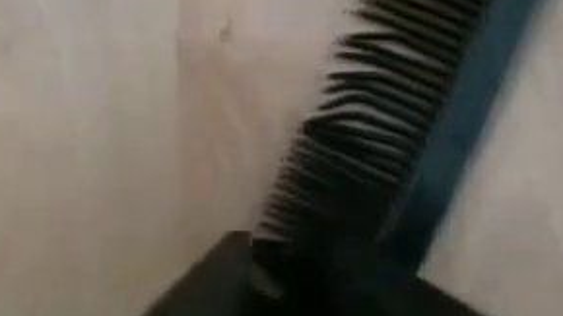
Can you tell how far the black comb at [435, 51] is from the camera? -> The black comb at [435, 51] sits about 11.0 centimeters away.
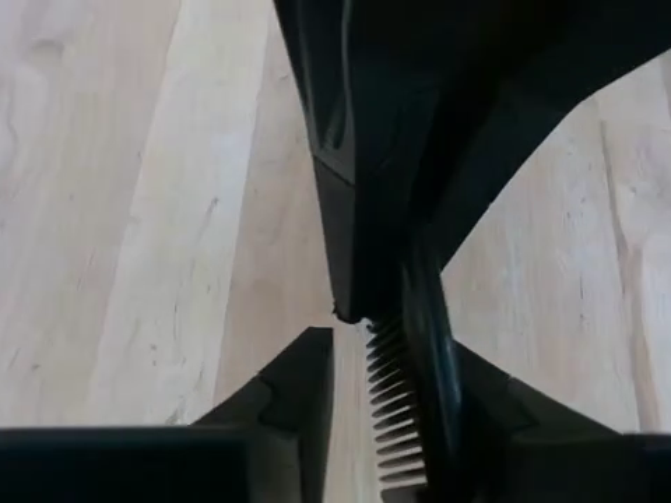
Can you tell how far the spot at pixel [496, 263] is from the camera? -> The spot at pixel [496, 263] sits about 22.0 centimeters away.
